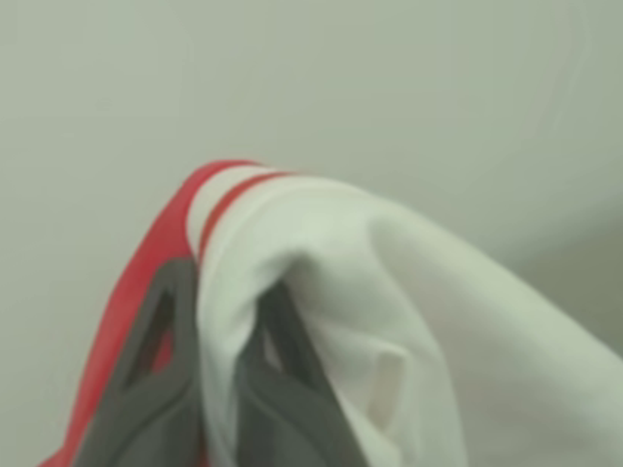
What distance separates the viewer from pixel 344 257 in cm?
8.9

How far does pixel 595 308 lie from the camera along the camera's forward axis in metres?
0.603

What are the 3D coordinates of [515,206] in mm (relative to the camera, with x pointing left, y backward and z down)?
(-213, -795, -29)

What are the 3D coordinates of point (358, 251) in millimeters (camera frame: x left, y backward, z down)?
(-6, -90, 2)

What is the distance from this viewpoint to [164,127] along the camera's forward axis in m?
0.497

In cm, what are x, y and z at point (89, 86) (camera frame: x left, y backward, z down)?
(14.2, -44.9, -9.4)

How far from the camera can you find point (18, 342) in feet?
1.613

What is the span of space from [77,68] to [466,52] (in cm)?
35.9

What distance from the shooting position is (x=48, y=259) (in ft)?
1.577

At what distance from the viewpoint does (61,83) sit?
437mm

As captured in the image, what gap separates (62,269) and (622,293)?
442 mm

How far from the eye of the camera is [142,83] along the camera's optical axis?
1.548 feet

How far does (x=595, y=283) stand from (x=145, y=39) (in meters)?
0.428

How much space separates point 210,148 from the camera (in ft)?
1.725

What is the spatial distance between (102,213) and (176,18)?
14.3 centimetres

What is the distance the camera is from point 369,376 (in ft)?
0.306

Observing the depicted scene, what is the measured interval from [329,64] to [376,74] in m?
0.053
